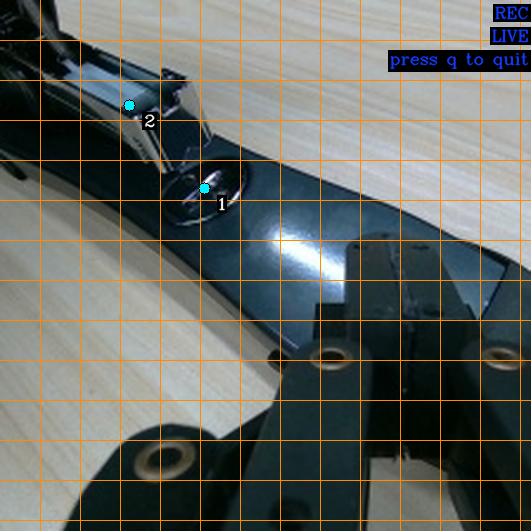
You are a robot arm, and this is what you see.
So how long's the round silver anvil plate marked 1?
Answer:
Lengthwise, the round silver anvil plate marked 1 comes in at around 2.6 cm.
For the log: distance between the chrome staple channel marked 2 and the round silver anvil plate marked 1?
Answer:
The distance separating the chrome staple channel marked 2 and the round silver anvil plate marked 1 is roughly 2.9 cm.
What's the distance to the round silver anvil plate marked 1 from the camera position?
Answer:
Looking through the camera, the round silver anvil plate marked 1 is about 14.5 cm away.
